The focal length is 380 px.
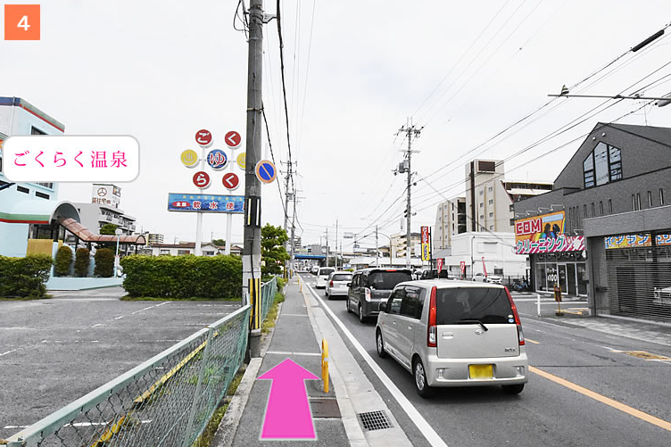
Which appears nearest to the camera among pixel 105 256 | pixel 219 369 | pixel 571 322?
pixel 219 369

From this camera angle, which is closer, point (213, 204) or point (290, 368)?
point (290, 368)

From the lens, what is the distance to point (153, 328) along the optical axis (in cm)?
1159

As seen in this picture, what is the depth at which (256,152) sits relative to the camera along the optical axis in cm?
818

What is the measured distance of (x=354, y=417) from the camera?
498cm

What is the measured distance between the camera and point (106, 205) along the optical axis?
70.6 meters

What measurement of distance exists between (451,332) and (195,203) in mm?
23288

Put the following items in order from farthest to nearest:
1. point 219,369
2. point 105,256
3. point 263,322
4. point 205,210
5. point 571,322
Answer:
point 105,256 > point 205,210 > point 571,322 > point 263,322 > point 219,369

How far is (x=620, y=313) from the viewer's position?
15666mm

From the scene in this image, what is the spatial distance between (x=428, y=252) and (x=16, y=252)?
34674 millimetres

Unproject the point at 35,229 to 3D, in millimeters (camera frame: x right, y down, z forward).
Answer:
(-22804, 476, 29285)

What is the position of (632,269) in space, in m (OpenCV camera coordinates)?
(11.46, 1.76, 14.85)

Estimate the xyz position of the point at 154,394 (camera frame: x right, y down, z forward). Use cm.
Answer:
(-138, 131, 294)

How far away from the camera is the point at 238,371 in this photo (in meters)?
6.86

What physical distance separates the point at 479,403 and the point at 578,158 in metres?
30.8

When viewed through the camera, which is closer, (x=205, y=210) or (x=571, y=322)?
(x=571, y=322)

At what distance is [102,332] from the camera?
10.9 m

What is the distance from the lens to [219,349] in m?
4.91

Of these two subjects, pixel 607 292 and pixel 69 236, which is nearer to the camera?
pixel 607 292

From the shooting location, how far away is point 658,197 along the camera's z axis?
2225cm

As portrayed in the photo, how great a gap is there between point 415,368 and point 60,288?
2852 cm

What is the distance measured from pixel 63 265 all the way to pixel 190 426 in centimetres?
3035

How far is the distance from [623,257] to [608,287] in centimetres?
158
